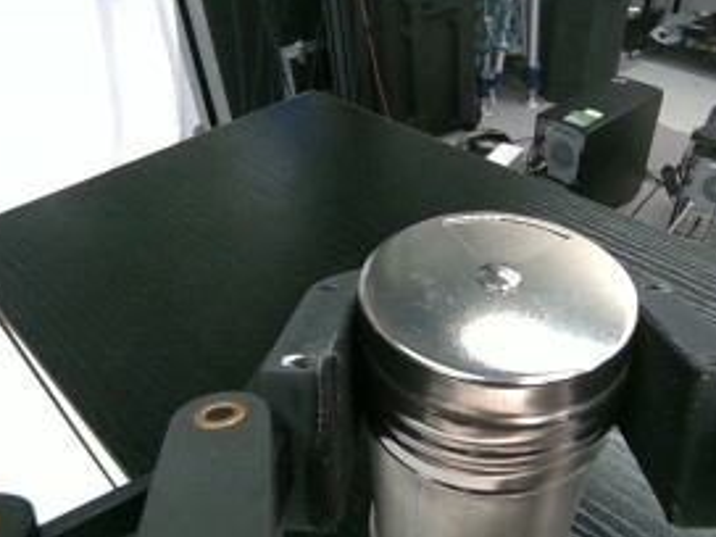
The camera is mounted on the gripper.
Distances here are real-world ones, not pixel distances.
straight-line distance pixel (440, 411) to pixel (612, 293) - 3 cm
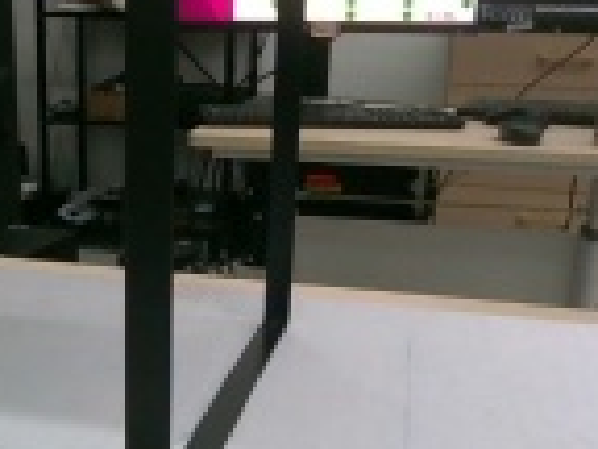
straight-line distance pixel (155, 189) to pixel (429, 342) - 23 cm
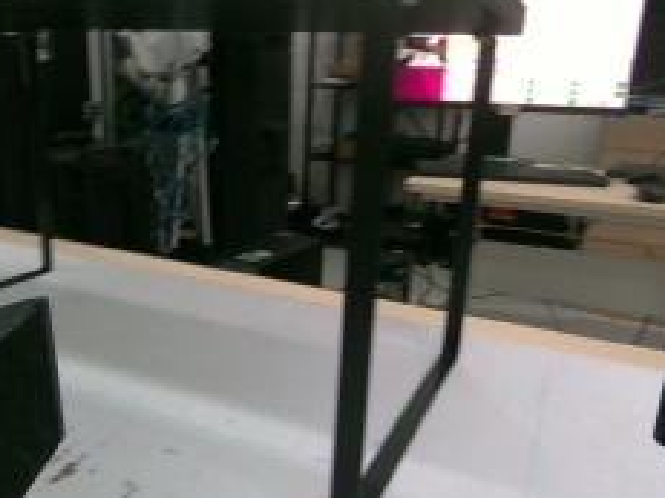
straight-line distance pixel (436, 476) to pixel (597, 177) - 129 cm
